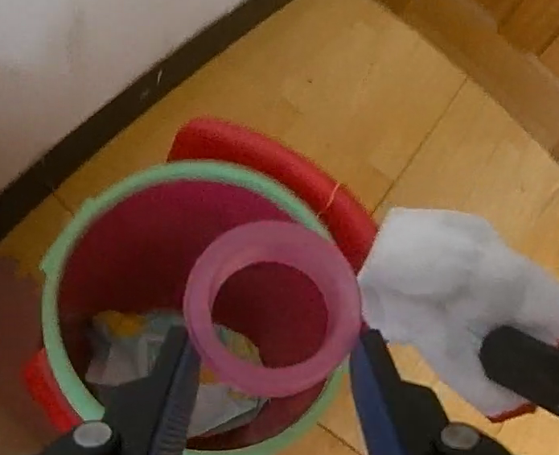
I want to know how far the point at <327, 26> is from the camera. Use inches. It's 47.7 in away.
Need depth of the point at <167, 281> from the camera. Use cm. Looks like 54.1 cm.
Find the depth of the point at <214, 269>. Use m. That's 0.132 m.
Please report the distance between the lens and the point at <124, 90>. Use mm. Around 855 mm.
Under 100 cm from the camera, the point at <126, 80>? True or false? true
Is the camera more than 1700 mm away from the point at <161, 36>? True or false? false
